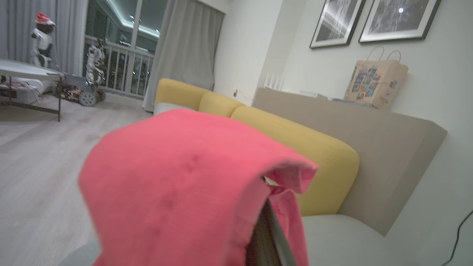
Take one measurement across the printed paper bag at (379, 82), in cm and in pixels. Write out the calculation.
Real size ≈ 29.4 cm
Endpoints: (352, 75), (400, 88)
Size in pixels = √((400 − 352)² + (88 − 75)²) = 50 px
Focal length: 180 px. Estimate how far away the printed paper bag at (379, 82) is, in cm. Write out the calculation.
Depth = focal length × real size / size in pixels = 180 × 29.4 / 50 = 105.8 cm
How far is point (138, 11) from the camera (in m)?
3.154
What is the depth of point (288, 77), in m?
2.030
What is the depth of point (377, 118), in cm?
88.8
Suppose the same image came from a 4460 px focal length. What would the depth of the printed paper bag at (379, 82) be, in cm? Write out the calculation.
Depth = focal length × real size / size in pixels = 4460 × 29.4 / 50 = 2622.5 cm
